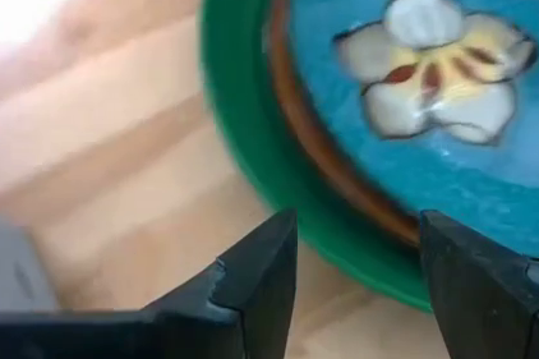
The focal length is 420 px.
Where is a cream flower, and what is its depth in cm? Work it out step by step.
Pixel: (436, 59)
Endpoints: (347, 34), (514, 111)
Size in pixels = sqrt((514 - 347)^2 + (111 - 34)^2) = 184 px
Real size: about 7.7 cm
Distance = focal length * real size / size in pixels = 420 * 7.7 / 184 = 17.6 cm
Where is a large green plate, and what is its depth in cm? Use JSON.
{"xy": [339, 231], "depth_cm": 14.8}
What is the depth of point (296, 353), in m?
0.169
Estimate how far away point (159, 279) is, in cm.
17.9
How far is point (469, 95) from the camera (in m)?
0.172
